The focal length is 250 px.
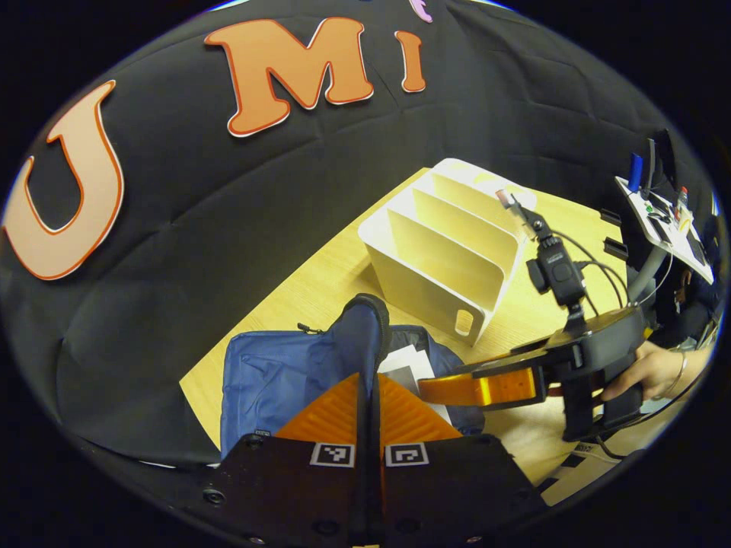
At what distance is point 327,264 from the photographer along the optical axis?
23.17 inches

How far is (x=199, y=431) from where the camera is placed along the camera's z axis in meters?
0.38

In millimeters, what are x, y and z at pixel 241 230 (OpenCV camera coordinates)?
(-236, -96, 412)

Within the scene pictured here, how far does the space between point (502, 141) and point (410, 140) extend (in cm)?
53.2

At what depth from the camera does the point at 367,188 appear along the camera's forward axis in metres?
0.65

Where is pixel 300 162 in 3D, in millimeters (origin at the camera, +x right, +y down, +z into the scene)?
(-129, -256, 430)

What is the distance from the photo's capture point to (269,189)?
0.41m

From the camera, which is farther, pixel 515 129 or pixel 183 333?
pixel 515 129

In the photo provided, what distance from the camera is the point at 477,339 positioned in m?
0.35

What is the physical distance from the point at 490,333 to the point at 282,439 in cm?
42.0

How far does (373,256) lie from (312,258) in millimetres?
270

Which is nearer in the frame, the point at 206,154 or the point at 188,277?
the point at 206,154

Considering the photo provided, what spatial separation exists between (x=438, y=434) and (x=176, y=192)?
16.95 inches

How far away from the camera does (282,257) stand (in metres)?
0.54

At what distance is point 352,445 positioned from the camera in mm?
63

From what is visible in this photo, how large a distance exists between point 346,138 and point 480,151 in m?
0.80

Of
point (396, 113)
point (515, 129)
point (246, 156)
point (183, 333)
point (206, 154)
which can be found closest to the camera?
point (206, 154)

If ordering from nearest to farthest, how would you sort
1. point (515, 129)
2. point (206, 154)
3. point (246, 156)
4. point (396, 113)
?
point (206, 154) → point (246, 156) → point (396, 113) → point (515, 129)

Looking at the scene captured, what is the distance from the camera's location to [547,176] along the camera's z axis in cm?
84.6

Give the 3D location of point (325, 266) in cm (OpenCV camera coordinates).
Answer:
(-9.7, -2.0, 58.6)

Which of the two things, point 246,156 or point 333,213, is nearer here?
point 246,156

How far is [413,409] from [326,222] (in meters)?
0.56

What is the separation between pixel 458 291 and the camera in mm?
445
